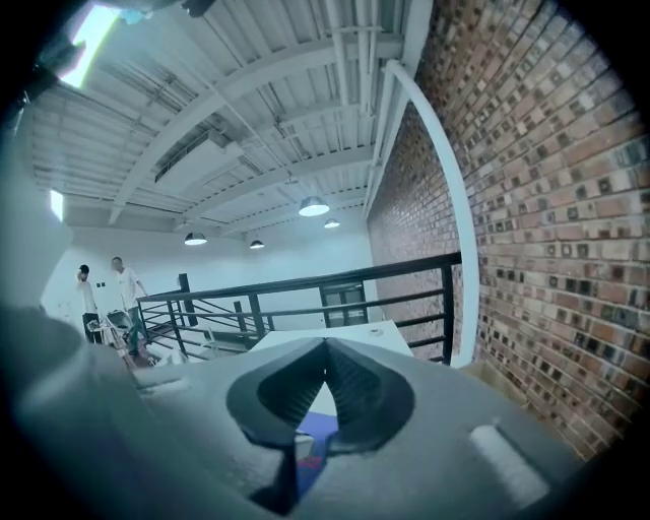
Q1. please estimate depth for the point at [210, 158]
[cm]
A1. About 152.0 centimeters.

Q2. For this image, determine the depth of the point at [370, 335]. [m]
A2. It's roughly 0.546 meters from the lens.

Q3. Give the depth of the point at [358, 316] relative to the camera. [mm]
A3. Somewhere near 6534 millimeters.

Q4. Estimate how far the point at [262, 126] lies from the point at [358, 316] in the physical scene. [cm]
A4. It's about 686.5 centimeters.

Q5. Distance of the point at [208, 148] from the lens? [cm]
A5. It's about 134.8 centimeters away.

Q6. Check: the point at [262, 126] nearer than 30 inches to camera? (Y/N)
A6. N

